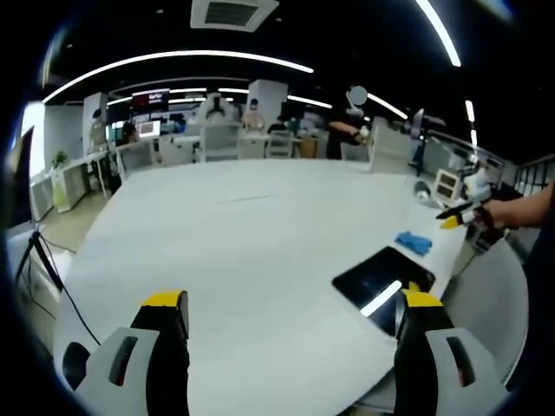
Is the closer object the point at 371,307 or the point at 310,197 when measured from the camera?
the point at 371,307

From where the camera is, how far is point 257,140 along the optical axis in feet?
9.98

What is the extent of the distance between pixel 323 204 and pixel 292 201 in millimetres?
105

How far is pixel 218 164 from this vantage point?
1032 millimetres

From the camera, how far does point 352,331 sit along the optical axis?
8.54 inches

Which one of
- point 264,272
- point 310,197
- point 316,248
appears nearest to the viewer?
point 264,272

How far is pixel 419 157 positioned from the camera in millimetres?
1638

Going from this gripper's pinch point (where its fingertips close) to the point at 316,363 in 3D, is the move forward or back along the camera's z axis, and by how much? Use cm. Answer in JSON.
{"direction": "forward", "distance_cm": 4.8}

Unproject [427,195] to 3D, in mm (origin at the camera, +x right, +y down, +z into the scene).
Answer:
(753, -89, 780)

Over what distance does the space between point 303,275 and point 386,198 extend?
0.65 meters

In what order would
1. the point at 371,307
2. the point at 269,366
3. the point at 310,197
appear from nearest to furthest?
the point at 269,366, the point at 371,307, the point at 310,197

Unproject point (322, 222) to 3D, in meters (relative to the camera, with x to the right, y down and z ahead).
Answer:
(0.098, 0.029, 0.510)

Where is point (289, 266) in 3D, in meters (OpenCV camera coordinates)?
(0.004, 0.104, 0.340)

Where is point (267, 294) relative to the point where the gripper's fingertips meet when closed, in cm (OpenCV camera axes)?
(-2.9, 8.2, 15.2)

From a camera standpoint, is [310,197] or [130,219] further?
[310,197]

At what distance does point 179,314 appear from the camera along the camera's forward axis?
7.0cm

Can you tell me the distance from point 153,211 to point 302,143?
157.22 inches

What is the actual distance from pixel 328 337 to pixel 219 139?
2.21 m

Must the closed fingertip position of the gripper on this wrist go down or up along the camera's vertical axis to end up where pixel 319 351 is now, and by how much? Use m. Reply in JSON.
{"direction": "down", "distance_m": 0.133}

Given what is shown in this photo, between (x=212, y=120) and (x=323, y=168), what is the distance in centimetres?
184.1

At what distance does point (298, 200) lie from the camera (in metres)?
0.64

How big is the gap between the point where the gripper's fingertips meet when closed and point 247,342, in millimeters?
148

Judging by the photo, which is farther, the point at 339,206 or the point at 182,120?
the point at 182,120

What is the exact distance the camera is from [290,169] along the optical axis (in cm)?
105.2

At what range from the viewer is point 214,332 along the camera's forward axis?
0.20m

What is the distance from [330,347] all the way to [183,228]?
40.9 centimetres

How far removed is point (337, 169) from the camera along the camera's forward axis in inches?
47.38
